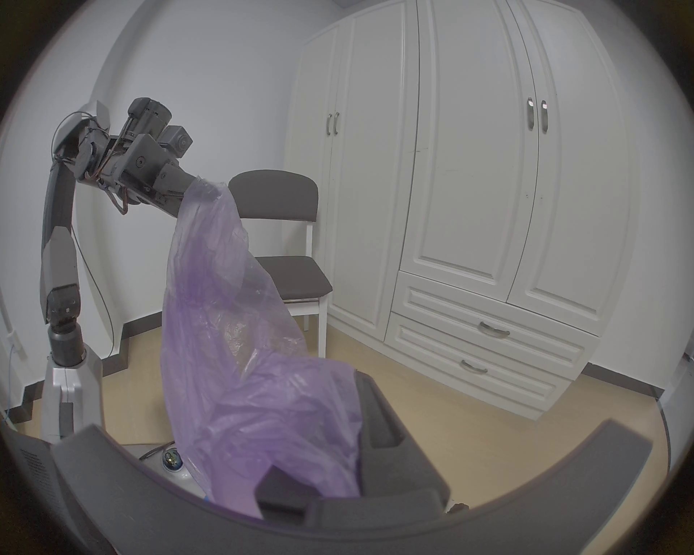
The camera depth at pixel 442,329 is 64.8 centimetres.
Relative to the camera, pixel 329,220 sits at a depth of 86.8 centimetres.
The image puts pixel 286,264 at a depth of 68.8 centimetres.
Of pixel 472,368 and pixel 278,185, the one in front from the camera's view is pixel 472,368.
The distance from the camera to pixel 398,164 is 60.1 centimetres.
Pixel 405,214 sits 64.0 centimetres from the camera.
